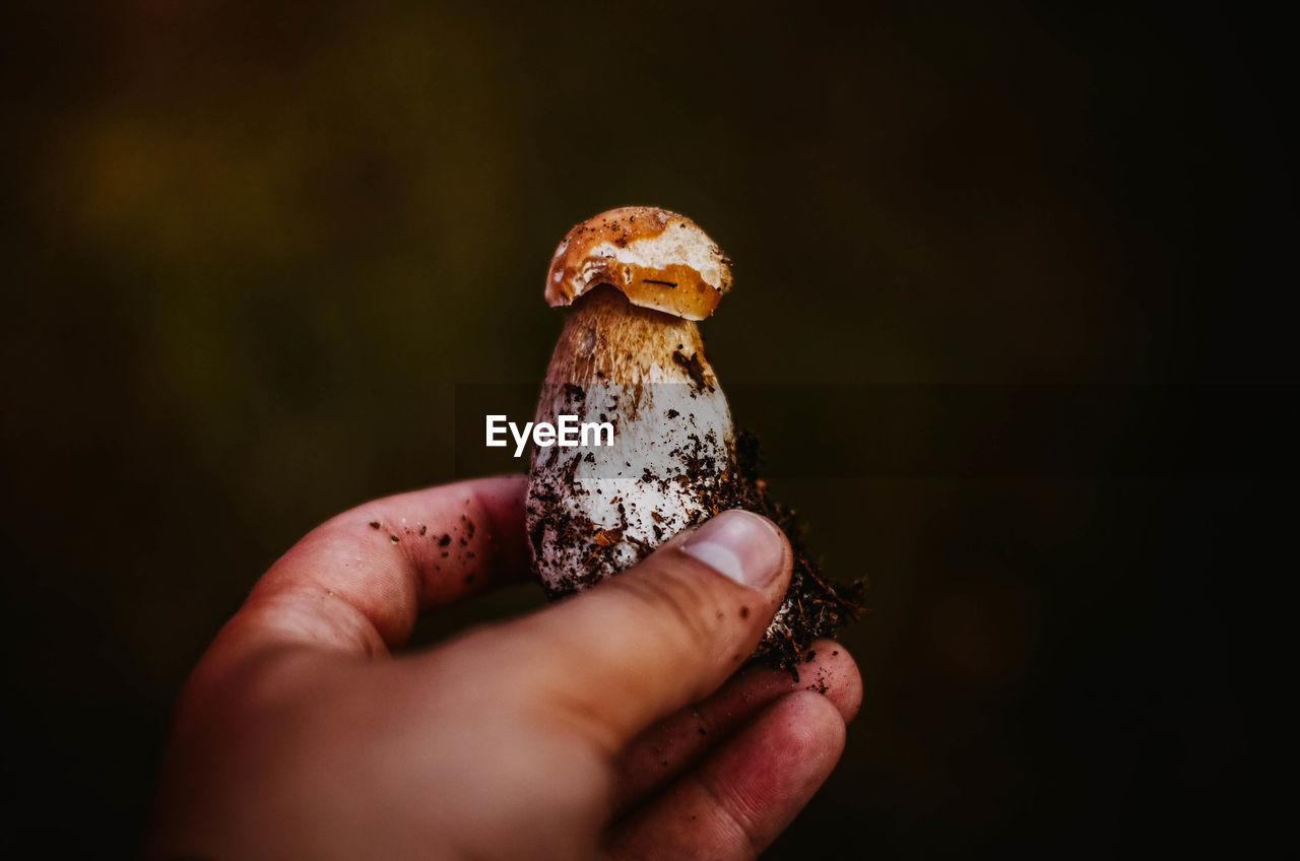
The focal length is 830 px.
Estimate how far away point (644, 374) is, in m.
0.155
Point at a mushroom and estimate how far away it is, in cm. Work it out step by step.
Pixel: (632, 394)
Edge pixels: (612, 574), (651, 207)
Size in pixels = sqrt((651 - 612)^2 + (574 - 207)^2) = 369 px
Physical size: about 6.8 cm
Distance from the camera = focal length * physical size / size in pixels = 830 * 6.8 / 369 = 15.3 cm
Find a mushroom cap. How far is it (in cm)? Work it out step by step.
Pixel: (641, 262)
Edge pixels: (556, 254), (729, 271)
Size in pixels = sqrt((729 - 556)^2 + (271 - 254)^2) = 174 px
Physical size: about 3.1 cm
Distance from the camera = focal length * physical size / size in pixels = 830 * 3.1 / 174 = 14.8 cm
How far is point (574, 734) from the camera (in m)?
0.108
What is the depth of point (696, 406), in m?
0.157
